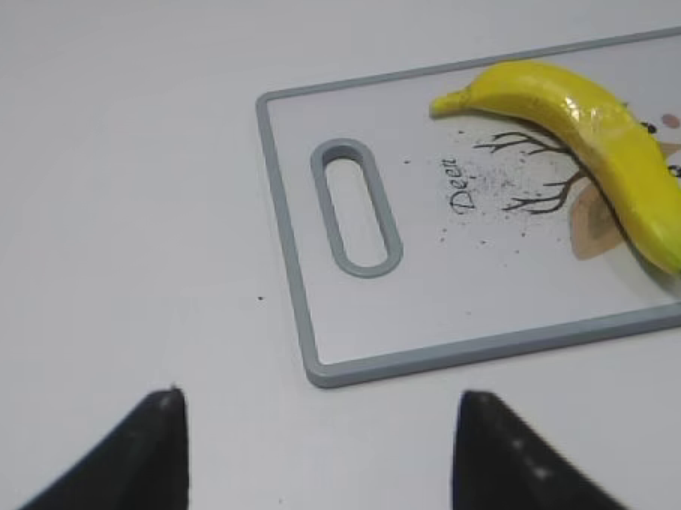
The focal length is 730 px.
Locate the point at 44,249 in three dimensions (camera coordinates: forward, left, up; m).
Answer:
(0.430, 0.175, 0.003)

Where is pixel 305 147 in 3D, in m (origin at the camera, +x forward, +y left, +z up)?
(0.471, 0.023, 0.069)

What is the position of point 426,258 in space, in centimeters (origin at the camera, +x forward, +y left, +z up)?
(41.5, -4.8, -0.2)

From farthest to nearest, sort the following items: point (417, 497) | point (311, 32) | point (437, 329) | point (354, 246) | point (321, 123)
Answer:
point (311, 32), point (321, 123), point (354, 246), point (437, 329), point (417, 497)

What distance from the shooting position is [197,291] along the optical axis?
0.409 meters

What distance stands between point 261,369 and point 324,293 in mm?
55

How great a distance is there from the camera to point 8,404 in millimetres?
369

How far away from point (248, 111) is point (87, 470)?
0.430m

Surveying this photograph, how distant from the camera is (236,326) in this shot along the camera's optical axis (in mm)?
395

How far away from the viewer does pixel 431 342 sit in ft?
1.253

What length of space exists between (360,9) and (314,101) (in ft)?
0.374

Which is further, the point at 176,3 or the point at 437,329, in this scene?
the point at 176,3

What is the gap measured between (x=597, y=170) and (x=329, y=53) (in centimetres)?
21.1

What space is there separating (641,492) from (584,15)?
357 mm

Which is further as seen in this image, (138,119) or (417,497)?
(138,119)

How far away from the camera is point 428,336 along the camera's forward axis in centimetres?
38.4

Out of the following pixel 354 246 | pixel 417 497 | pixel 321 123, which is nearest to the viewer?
pixel 417 497

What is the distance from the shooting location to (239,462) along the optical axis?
350 millimetres

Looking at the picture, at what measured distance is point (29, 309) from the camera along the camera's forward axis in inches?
15.90

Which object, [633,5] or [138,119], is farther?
[633,5]

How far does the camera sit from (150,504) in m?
0.094

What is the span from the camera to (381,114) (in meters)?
0.488

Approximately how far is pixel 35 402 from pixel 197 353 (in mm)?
84
